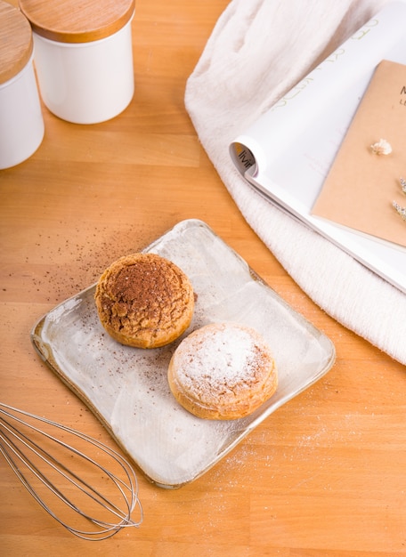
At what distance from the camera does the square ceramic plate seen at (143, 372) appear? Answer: about 68.5 centimeters
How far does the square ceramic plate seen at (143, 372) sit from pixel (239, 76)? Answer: about 28.6 centimeters
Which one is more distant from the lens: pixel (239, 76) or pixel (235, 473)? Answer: pixel (239, 76)
